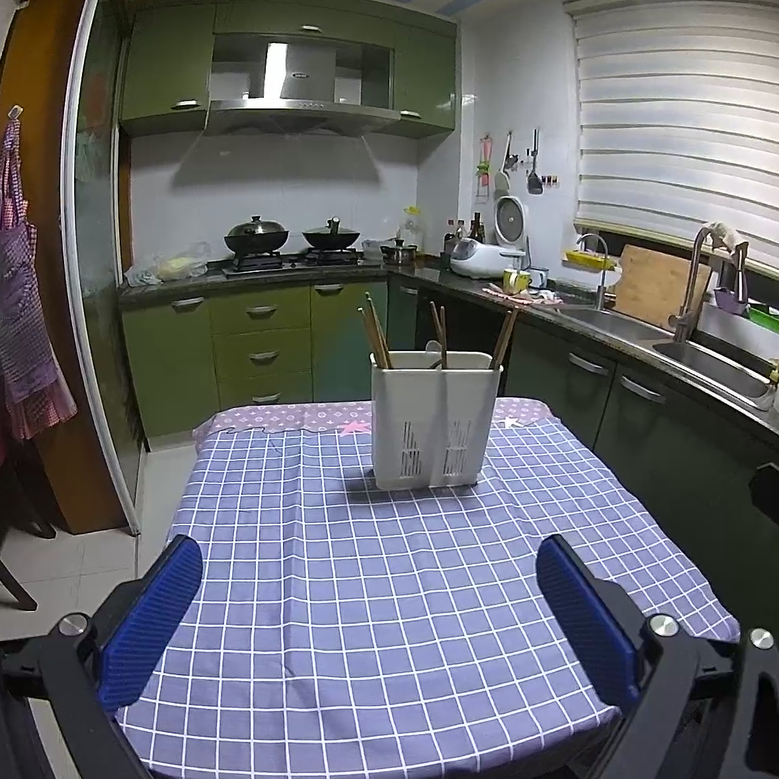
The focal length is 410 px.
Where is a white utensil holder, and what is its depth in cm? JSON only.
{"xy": [432, 418], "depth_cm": 45.1}
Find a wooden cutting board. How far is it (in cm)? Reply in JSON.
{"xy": [649, 292], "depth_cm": 116.3}
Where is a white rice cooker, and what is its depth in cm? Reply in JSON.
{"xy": [473, 259], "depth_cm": 161.6}
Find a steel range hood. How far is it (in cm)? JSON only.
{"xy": [289, 95], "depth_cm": 149.1}
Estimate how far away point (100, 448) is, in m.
1.191
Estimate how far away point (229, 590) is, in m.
0.349
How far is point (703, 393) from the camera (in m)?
0.651
